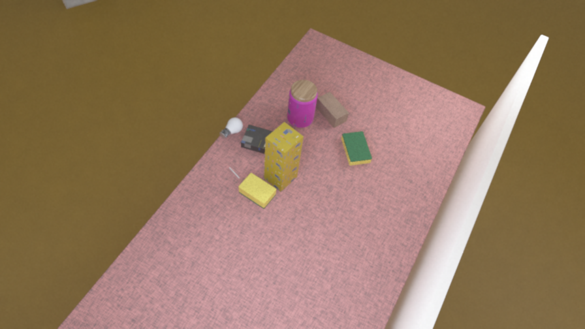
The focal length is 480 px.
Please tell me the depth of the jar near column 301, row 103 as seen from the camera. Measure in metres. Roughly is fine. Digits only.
1.4
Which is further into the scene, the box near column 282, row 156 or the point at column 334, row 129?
point at column 334, row 129
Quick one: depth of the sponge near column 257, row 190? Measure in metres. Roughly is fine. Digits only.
1.4
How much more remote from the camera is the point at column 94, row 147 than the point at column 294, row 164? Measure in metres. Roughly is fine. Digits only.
1.0
